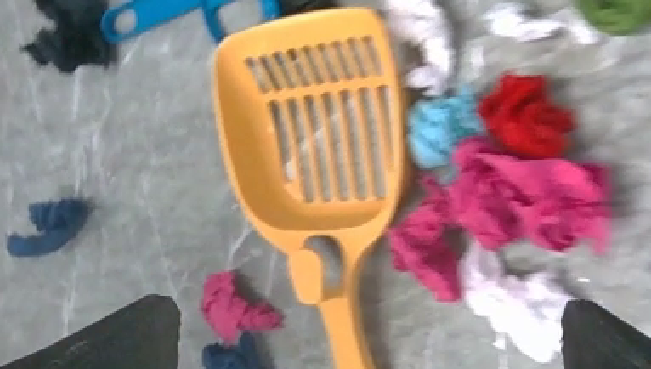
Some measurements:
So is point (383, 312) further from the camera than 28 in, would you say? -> no
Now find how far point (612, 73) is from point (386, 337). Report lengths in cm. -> The distance is about 17.9 cm.
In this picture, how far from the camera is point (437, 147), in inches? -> Looks like 13.3 in.
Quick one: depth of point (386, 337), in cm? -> Estimated at 39.4 cm.
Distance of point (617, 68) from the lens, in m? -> Roughly 0.311 m.
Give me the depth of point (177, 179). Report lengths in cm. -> 45.6 cm or so.
